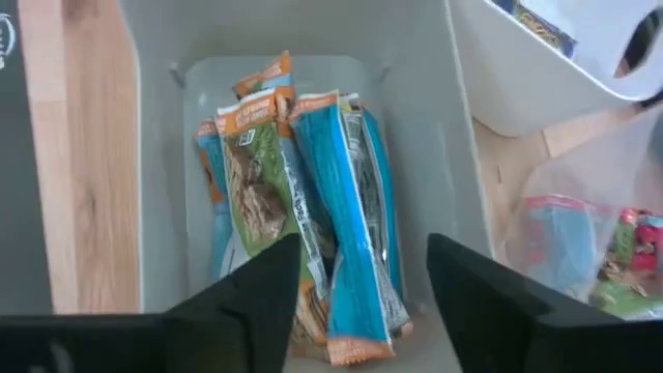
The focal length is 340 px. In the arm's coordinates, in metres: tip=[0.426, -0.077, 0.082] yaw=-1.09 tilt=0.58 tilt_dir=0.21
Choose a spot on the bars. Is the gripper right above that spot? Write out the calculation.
Bars: pixel (347, 208)
Spot straight below the gripper: (334, 249)
Offset right in the image: about 0.005 m
Offset up in the image: about 0.018 m
Image right, in the arm's axes = (cos(yaw), sin(yaw)) = (cos(-1.09), sin(-1.09)) = (0.462, -0.887)
Image up, in the arm's axes = (-sin(yaw), cos(yaw)) = (0.887, 0.462)
Move = offset right * image right + offset up * image up = 0.005 * (0.462, -0.887) + 0.018 * (0.887, 0.462) = (0.018, 0.004) m
Target = tip + move = (0.426, -0.077) + (0.018, 0.004) = (0.444, -0.073) m
Distance to move = sqrt(0.018^2 + 0.004^2) = 0.018 m
Lined up (within 0.02 m)? 0.018 < 0.02, so yes
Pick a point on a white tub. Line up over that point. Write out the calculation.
White tub: pixel (539, 73)
Spot straight below the gripper: (334, 249)
Offset right in the image: about 0.106 m
Offset up in the image: about 0.091 m
Image right, in the arm's axes = (cos(yaw), sin(yaw)) = (cos(-1.09), sin(-1.09)) = (0.462, -0.887)
Image up, in the arm's axes = (-sin(yaw), cos(yaw)) = (0.887, 0.462)
Move = offset right * image right + offset up * image up = 0.106 * (0.462, -0.887) + 0.091 * (0.887, 0.462) = (0.130, -0.052) m
Target = tip + move = (0.426, -0.077) + (0.130, -0.052) = (0.556, -0.129) m
Distance to move = sqrt(0.130^2 + (-0.052)^2) = 0.140 m
Lined up to begin with (within 0.02 m)? 0.140 >= 0.02, so no
